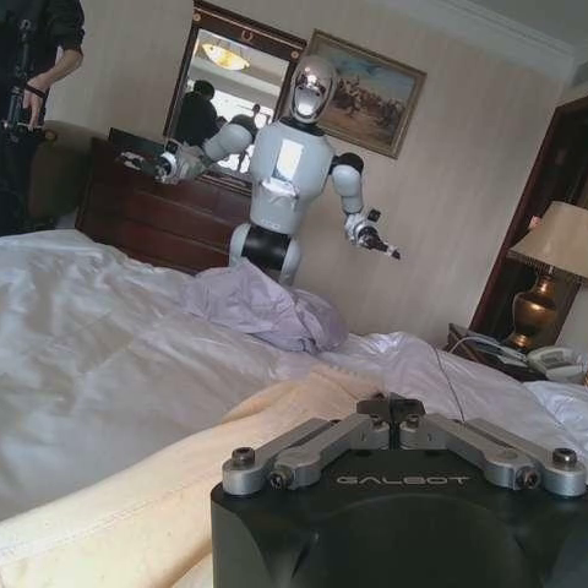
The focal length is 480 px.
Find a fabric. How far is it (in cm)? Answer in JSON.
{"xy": [237, 297], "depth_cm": 130.2}
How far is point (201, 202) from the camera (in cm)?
290.8
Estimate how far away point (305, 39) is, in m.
3.167
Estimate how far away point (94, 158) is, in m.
2.802
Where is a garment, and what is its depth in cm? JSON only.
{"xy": [195, 128], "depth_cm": 327.3}
